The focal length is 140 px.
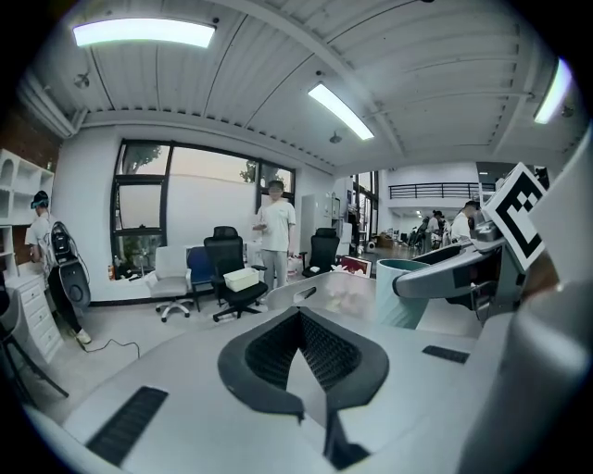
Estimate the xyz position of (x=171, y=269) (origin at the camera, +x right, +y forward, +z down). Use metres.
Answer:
(-1.711, 1.551, 0.434)

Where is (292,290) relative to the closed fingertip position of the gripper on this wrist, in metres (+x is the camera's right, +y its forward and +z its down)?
(-0.014, 0.186, 0.060)

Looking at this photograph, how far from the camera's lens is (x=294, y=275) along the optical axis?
2.846m

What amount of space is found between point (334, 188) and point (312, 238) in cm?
212.1

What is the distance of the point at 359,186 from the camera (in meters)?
4.761

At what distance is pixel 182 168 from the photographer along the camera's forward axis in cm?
182.3

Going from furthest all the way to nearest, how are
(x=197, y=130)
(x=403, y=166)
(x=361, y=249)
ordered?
(x=361, y=249) > (x=403, y=166) > (x=197, y=130)

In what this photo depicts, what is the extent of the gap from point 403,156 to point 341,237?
2.233 m

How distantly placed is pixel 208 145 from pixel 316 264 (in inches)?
114.34

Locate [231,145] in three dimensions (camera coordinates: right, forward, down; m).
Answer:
(-1.155, 2.130, -1.685)

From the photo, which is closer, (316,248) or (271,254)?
(271,254)

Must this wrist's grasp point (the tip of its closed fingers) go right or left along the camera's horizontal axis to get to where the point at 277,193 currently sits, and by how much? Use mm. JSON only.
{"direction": "left", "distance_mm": 238}

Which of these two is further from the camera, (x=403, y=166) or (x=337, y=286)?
(x=403, y=166)

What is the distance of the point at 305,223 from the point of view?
2.965m

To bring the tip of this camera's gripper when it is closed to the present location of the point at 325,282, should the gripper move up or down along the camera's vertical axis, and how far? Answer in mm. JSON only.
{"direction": "down", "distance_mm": 72}

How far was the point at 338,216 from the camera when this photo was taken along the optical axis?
3.299 meters

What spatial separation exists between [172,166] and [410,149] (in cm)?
443.0

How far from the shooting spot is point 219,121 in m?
1.726

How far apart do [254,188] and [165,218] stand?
170.2 cm

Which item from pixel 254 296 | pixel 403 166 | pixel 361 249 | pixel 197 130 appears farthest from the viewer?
pixel 361 249

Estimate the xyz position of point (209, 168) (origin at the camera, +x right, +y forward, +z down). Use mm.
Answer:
(-1519, 2120, -1248)

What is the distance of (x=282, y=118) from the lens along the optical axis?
178.1 cm

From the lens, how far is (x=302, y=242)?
306.3 cm

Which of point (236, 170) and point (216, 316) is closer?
point (216, 316)

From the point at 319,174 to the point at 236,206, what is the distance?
7.139 ft

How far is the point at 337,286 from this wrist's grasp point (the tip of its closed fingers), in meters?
0.314

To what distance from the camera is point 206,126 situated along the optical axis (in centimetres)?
163.1
